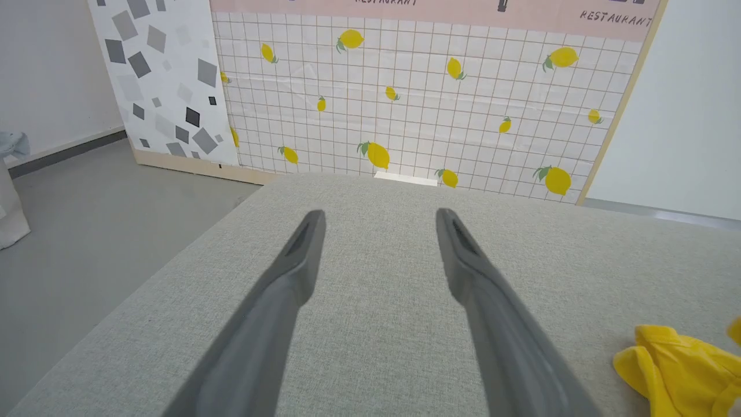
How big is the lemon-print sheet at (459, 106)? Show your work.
Actual size ≈ 119.5 cm
Opposite edges: (225, 83), (611, 122)
Size in the image = √((611 − 225)² + (122 − 83)²) = 388 px
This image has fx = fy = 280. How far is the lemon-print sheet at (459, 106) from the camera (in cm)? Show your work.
Depth = focal length × actual size / size in the image = 280 × 119.5 / 388 = 86.2 cm
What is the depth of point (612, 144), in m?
0.902
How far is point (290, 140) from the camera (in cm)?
100.9
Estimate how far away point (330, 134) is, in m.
0.966
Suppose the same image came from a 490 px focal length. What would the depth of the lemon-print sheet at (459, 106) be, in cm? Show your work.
Depth = focal length × actual size / size in the image = 490 × 119.5 / 388 = 150.9 cm
